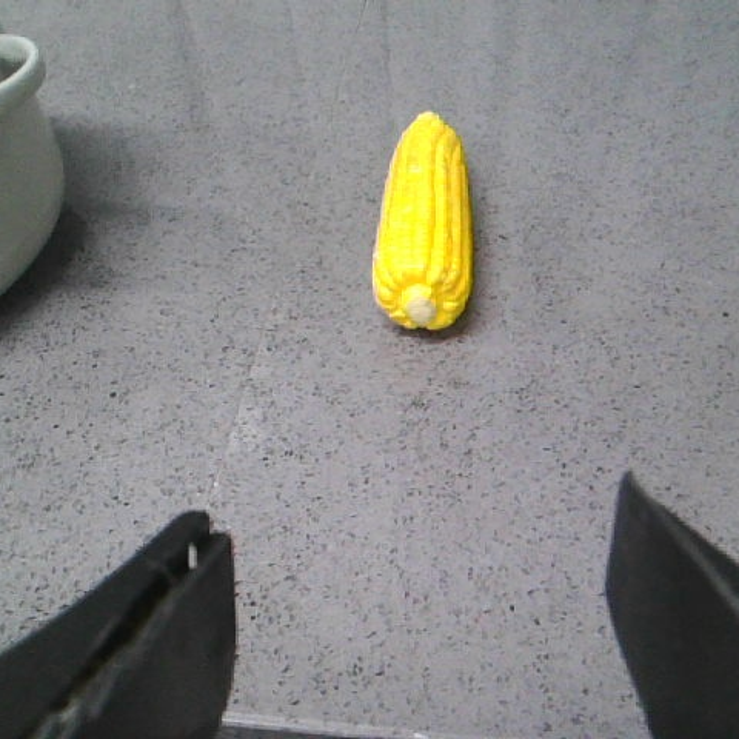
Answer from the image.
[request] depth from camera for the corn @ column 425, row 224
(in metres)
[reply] Somewhere near 0.373 m.
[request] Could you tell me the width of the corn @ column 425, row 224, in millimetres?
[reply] About 50 mm across.
